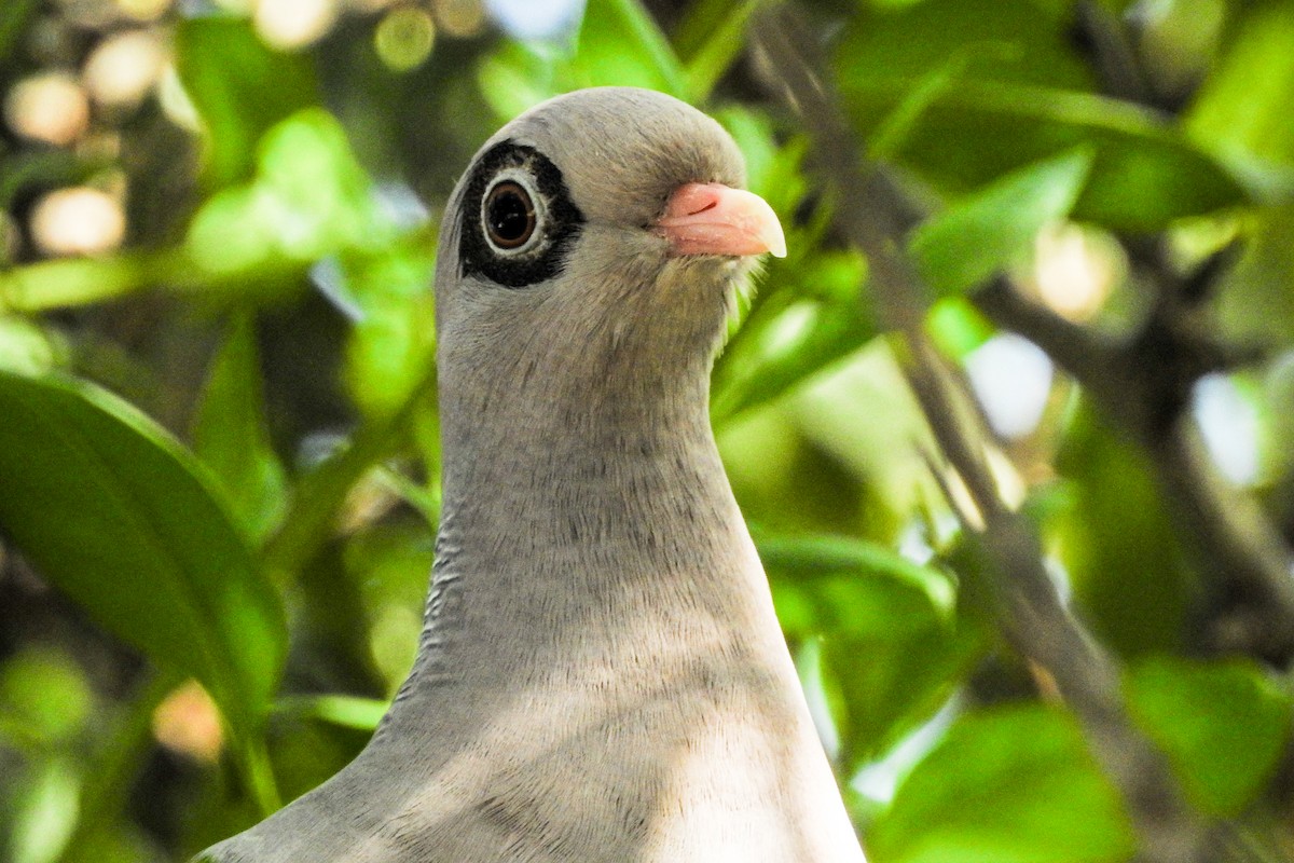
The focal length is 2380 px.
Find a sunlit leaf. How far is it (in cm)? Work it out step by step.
Location: (1043, 129)
Edge pixels: (845, 95), (1244, 195)
Span in the image = √((1244 - 845)² + (195 - 95)²) = 411 px
Real span ≈ 5.5 cm
Distance from the camera = focal length × real span / span in the image = 2380 × 5.5 / 411 = 31.8 cm
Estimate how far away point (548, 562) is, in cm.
25.6
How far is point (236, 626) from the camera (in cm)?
26.7
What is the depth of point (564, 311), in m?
0.268
